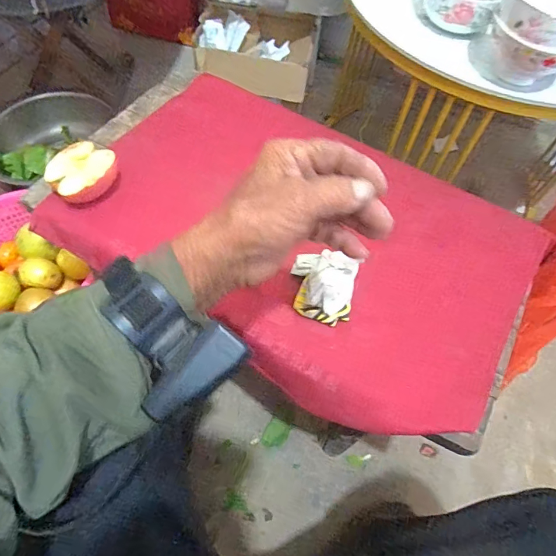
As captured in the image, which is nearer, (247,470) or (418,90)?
(418,90)

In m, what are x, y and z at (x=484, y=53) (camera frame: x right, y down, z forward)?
(0.308, -0.335, 0.601)

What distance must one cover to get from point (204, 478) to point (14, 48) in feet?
3.606

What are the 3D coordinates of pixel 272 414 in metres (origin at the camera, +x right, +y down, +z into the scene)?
(-0.010, 0.250, 0.740)

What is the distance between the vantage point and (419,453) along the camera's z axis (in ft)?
2.388

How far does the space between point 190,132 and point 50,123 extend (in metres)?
0.540

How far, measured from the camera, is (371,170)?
28.8 centimetres

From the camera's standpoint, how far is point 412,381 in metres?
0.484

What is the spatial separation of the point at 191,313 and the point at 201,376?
41 millimetres

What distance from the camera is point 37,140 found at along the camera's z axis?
3.364 ft

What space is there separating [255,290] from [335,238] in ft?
0.689

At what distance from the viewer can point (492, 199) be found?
3.424 feet

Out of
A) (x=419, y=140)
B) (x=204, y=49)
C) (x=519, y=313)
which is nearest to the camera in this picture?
(x=519, y=313)

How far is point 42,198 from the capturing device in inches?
22.76

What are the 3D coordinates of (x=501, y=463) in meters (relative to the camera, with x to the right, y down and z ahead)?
(0.413, 0.342, 0.746)

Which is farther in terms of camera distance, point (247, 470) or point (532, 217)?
point (532, 217)

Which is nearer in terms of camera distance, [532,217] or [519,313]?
[519,313]

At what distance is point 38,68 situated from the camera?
1046mm

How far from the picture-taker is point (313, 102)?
1211mm

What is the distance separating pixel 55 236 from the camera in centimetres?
59.6

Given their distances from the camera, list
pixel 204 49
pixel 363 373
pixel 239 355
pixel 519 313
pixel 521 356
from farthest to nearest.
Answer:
pixel 204 49, pixel 521 356, pixel 519 313, pixel 363 373, pixel 239 355

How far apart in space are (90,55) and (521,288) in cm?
119.7

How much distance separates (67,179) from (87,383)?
40.1 cm
